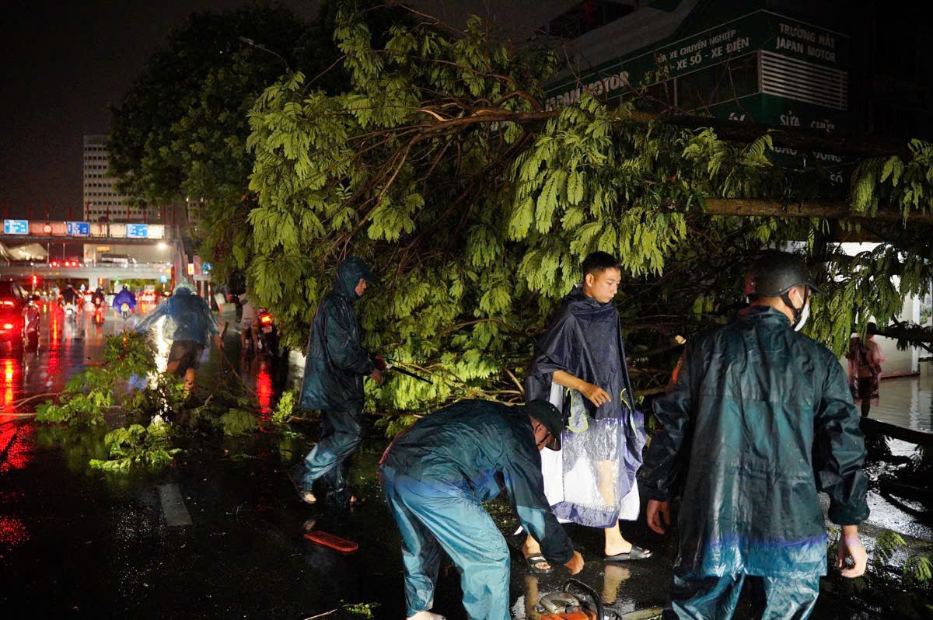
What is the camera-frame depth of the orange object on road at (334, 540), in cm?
511.3
